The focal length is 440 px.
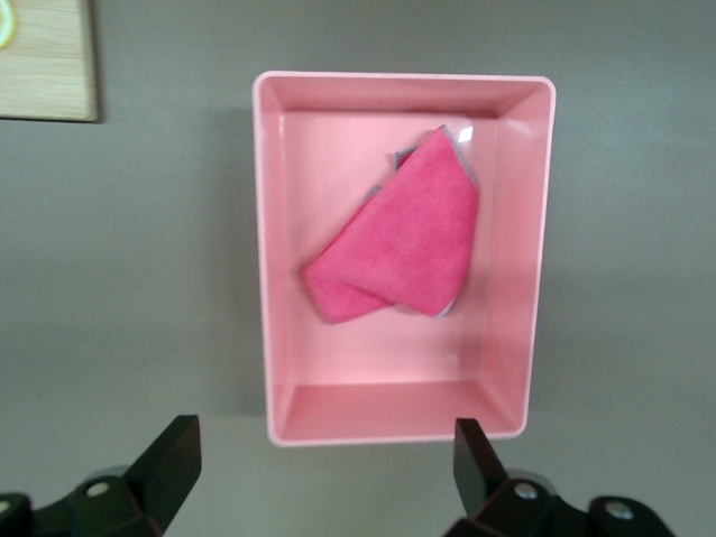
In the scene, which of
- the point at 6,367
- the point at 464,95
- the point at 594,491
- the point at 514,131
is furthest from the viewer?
the point at 594,491

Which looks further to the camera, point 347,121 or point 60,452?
point 60,452

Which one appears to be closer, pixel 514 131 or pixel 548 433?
pixel 514 131

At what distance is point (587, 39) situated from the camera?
435mm

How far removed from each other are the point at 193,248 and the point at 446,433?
313 mm

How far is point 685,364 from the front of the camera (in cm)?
51.7

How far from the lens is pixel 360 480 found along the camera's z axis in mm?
522

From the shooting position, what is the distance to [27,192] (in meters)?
0.43

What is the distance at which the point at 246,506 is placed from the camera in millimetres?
519

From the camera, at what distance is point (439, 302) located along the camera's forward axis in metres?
0.46

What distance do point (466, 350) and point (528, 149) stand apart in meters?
0.23

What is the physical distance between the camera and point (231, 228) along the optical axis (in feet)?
1.49

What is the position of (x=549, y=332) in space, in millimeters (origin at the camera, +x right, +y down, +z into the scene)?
(221, 74, 499)

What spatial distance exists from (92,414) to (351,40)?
48.8 centimetres

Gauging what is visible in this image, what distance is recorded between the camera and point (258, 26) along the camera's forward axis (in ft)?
1.36

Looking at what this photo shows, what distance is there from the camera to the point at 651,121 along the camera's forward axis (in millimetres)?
456

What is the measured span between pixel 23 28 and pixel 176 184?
0.18 m

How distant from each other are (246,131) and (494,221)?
0.897 ft

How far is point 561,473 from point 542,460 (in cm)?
3.4

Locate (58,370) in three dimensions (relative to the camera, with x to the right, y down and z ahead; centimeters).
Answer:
(-32.6, 11.1, 47.1)

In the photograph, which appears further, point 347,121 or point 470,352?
point 470,352

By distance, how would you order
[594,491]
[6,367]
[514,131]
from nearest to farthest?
[514,131]
[6,367]
[594,491]

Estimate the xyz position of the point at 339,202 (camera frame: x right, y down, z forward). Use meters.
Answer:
(-0.019, -0.069, 0.455)
